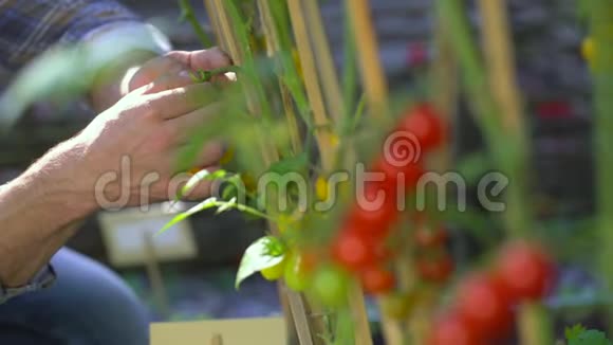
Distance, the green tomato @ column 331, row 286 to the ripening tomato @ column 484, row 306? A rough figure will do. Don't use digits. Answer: one hundred fifty-three millimetres
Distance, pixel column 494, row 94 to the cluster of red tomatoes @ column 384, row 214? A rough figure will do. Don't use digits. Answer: one hundred six millimetres
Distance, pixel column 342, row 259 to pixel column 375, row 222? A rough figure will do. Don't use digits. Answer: thirty-six millimetres
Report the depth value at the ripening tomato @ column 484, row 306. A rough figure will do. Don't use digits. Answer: eight hundred ninety-three millimetres
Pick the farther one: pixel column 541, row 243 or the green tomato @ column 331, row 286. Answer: the green tomato @ column 331, row 286
